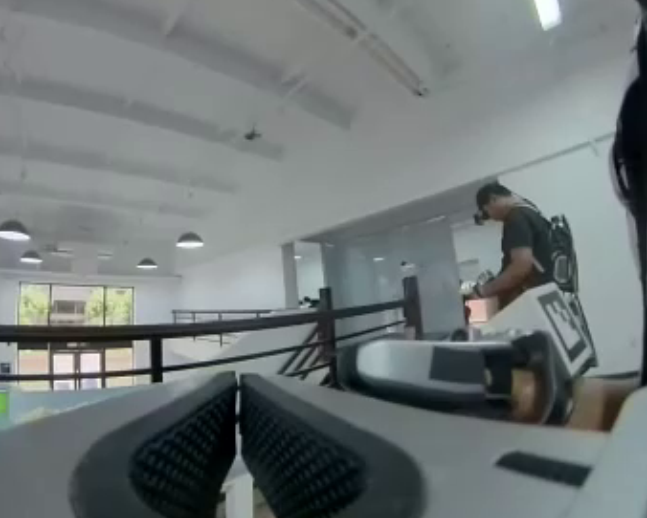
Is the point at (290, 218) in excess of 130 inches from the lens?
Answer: Yes
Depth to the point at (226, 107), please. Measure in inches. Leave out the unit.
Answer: 140.8
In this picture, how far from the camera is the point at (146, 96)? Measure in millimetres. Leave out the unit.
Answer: 2932
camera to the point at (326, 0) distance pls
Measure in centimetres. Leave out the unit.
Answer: 191.3
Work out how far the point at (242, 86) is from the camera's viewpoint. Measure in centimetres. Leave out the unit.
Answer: 316.2
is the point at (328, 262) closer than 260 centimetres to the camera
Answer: No
